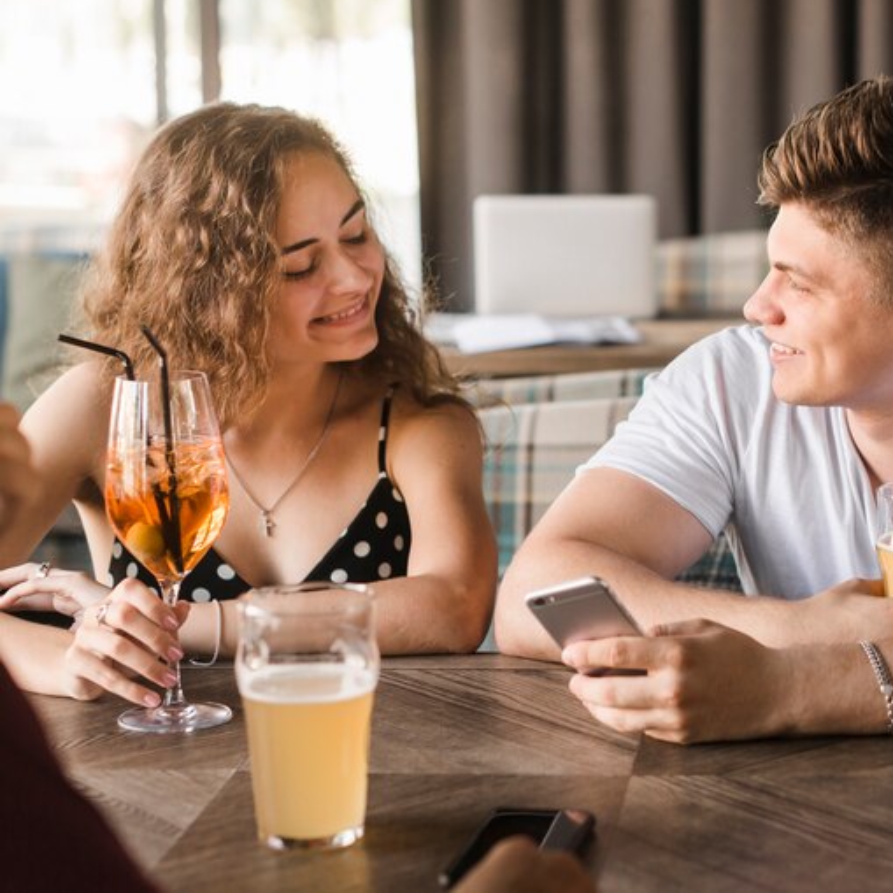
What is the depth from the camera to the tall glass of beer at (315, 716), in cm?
103.6
